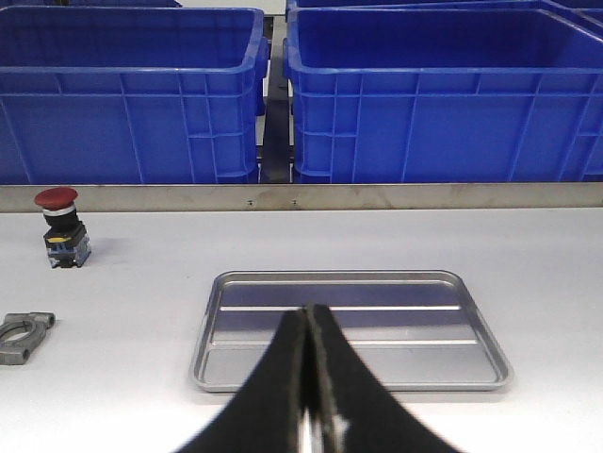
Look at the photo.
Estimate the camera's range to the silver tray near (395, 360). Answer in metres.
0.361 m
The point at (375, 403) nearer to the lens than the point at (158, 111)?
yes
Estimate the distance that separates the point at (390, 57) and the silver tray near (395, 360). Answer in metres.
0.601 m
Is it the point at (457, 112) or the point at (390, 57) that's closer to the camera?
the point at (457, 112)
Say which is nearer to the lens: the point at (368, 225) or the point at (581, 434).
the point at (581, 434)
